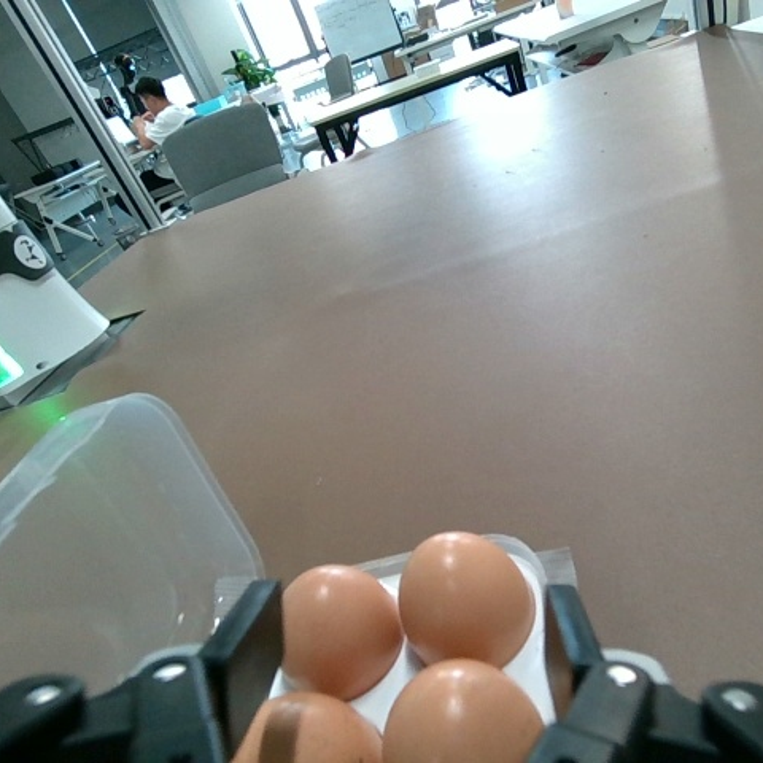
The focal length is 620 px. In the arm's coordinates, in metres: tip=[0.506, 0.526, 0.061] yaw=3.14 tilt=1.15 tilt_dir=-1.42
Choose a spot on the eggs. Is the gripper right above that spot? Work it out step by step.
Eggs: at (468, 598)
Going straight down, the gripper lands at: (448, 662)
Error right in the picture ≈ 0.009 m
Error up in the picture ≈ 0.013 m
Picture right, in the arm's axes = (cos(yaw), sin(yaw)) = (cos(3.14), sin(3.14)) = (-1.000, 0.002)
Picture up, in the arm's axes = (-sin(yaw), cos(yaw)) = (-0.002, -1.000)
Move = error right × picture right + error up × picture up = 0.009 × (-1.000, 0.002) + 0.013 × (-0.002, -1.000) = (-0.009, -0.013) m
New position = tip + move = (0.506, 0.526) + (-0.009, -0.013) = (0.497, 0.513) m
Length of the move = √((-0.009)² + (-0.013)²) = 0.016 m
Lined up (within 0.02 m)? 0.016 < 0.02, so yes
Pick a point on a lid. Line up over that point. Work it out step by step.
Lid: at (89, 526)
Going straight down, the gripper lands at: (448, 662)
Error right in the picture ≈ -0.091 m
Error up in the picture ≈ 0.025 m
Picture right, in the arm's axes = (cos(yaw), sin(yaw)) = (cos(3.14), sin(3.14)) = (-1.000, 0.002)
Picture up, in the arm's axes = (-sin(yaw), cos(yaw)) = (-0.002, -1.000)
Move = error right × picture right + error up × picture up = -0.091 × (-1.000, 0.002) + 0.025 × (-0.002, -1.000) = (0.091, -0.025) m
New position = tip + move = (0.506, 0.526) + (0.091, -0.025) = (0.597, 0.501) m
Length of the move = √(0.091² + (-0.025)²) = 0.094 m
Lined up before the move (within 0.02 m)? 0.094 ≥ 0.02, so no
